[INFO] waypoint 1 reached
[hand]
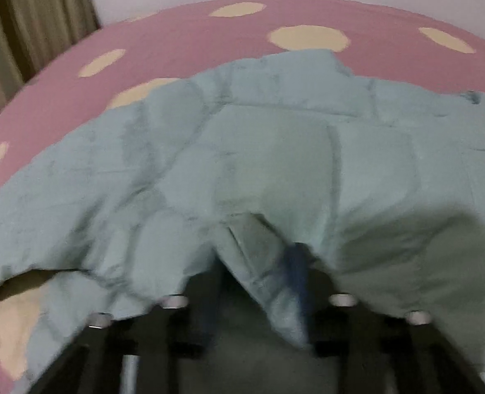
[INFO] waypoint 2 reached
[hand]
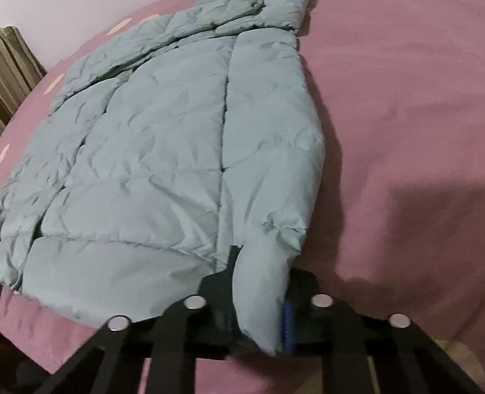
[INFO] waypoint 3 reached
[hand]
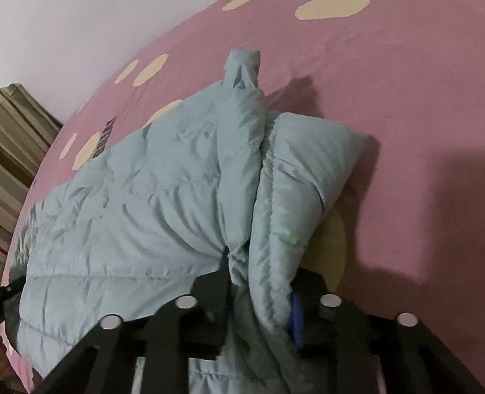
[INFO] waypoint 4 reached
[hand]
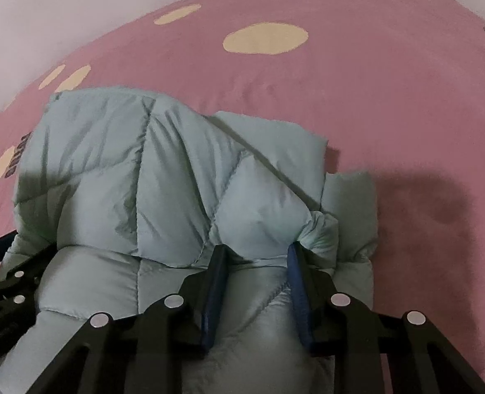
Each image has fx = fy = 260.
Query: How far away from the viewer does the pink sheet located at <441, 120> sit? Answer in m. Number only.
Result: 0.140
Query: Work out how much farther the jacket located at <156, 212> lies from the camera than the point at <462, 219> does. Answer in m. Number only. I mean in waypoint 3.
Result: 0.082
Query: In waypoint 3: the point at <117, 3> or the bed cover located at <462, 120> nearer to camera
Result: bed cover located at <462, 120>
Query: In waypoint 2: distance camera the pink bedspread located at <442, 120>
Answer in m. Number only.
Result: 0.118
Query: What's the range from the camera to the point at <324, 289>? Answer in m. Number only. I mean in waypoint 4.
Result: 0.083
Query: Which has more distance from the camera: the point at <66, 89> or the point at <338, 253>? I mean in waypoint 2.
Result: point at <66, 89>
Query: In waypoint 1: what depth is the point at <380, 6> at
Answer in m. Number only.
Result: 0.374
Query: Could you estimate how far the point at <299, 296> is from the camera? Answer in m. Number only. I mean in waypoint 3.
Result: 0.077
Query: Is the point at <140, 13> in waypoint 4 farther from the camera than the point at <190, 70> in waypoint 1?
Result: Yes.
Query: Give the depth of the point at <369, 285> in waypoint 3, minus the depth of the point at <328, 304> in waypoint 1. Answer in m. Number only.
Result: 0.027
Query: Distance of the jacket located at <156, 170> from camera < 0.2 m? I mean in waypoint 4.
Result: Yes.
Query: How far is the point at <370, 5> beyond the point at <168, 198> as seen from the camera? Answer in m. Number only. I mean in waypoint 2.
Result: 0.080
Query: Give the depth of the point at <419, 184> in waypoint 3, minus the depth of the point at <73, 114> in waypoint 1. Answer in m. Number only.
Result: -0.161
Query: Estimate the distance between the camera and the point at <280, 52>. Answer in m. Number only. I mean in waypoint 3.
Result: 0.233
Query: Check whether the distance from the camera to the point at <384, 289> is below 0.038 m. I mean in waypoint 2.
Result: No.
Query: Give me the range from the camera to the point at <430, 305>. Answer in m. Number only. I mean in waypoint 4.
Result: 0.087
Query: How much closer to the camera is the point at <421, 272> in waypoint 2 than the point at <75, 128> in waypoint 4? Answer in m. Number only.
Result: 0.046
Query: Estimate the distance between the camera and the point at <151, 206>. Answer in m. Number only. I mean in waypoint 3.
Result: 0.173
